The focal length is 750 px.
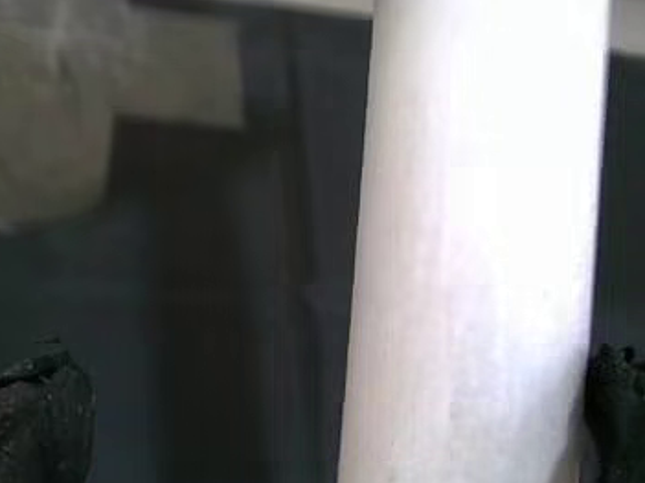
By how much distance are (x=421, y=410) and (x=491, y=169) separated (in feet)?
0.10

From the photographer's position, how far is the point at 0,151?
264mm

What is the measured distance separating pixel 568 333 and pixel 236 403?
0.15 meters

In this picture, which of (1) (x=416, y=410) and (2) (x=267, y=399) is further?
(2) (x=267, y=399)

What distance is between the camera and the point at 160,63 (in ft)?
1.00

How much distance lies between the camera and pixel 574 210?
0.321 feet

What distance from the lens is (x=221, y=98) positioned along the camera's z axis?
30.2 cm

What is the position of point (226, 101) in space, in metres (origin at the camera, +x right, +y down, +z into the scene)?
(-0.039, -0.056, 0.302)

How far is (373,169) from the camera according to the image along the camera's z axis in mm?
102

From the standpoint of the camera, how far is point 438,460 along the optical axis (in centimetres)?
8.9

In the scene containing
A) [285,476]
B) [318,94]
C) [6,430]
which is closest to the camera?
[6,430]

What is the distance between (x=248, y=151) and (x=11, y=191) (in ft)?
0.29

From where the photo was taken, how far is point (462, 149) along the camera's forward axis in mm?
96

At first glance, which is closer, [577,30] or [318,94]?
[577,30]

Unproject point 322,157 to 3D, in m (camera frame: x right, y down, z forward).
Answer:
(0.000, -0.033, 0.297)

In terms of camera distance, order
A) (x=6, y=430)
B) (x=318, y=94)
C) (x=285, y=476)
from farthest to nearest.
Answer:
(x=318, y=94) → (x=285, y=476) → (x=6, y=430)

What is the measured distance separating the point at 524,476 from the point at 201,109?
23.4 centimetres

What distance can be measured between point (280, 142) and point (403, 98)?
19.9cm

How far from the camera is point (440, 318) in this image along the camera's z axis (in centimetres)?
9.2

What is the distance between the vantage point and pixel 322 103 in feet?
1.03

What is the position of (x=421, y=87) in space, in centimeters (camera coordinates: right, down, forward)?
(1.3, -2.0, 9.9)

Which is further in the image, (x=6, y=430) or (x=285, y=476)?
(x=285, y=476)
